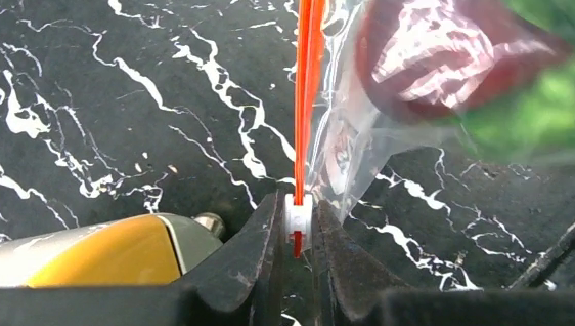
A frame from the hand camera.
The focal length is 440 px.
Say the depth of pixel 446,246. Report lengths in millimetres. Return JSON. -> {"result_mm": 293}
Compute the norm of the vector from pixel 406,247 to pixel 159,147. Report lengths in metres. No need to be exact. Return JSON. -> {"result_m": 0.19}
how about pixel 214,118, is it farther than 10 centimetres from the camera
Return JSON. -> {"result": true}
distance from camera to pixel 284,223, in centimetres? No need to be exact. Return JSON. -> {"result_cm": 13}
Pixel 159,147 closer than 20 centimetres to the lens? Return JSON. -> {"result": false}
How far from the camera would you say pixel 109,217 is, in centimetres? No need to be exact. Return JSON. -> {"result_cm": 35}
